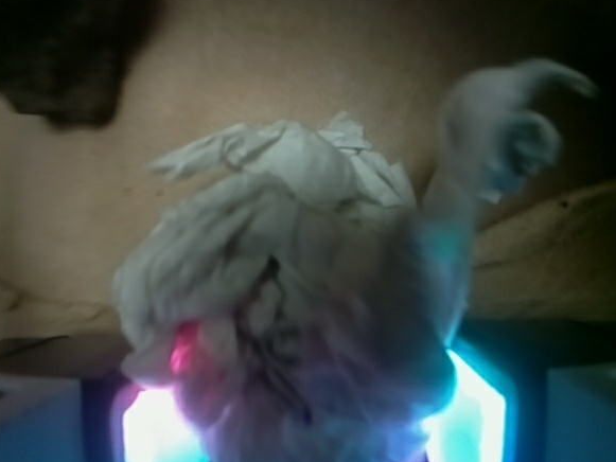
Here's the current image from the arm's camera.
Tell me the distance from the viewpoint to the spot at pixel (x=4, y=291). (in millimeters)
62 millimeters
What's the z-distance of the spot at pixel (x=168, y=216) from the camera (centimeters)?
6.3 centimeters
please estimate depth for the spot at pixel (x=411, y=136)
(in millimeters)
62 millimeters
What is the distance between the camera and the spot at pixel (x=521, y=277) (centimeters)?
6.4 centimeters
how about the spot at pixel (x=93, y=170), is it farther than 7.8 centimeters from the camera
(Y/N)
N
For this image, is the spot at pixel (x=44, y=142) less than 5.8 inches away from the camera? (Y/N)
Y
